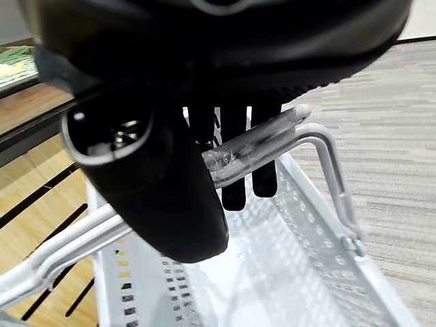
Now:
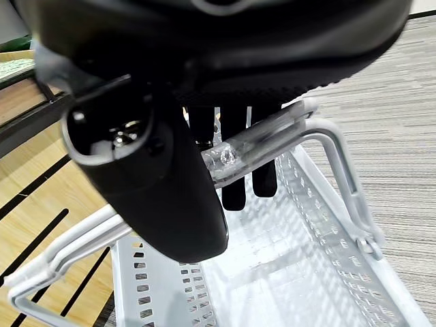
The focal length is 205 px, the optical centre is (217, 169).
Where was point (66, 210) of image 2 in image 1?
[85, 205]
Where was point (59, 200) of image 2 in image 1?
[80, 195]
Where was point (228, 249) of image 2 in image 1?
[245, 263]
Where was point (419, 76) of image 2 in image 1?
out of view
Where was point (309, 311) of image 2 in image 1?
out of view
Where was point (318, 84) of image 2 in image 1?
on the gripper
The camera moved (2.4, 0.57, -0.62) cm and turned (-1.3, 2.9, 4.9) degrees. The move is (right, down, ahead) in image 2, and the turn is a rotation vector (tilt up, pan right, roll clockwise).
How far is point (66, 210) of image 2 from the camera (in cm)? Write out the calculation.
In image 1: (85, 205)
Lens distortion: small
With the camera's turn undone = (85, 205) rotated by (1.3, -2.9, -4.9) degrees = (74, 213)
Disparity in x = 74 - 66 = 8 px, too small to triangulate
Depth ≈ 50.0 cm
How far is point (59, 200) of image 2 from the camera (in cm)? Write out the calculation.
In image 1: (80, 195)
Lens distortion: small
With the camera's turn undone = (80, 195) rotated by (1.3, -2.9, -4.9) degrees = (68, 204)
Disparity in x = 68 - 59 = 9 px, too small to triangulate
Depth ≈ 48.6 cm
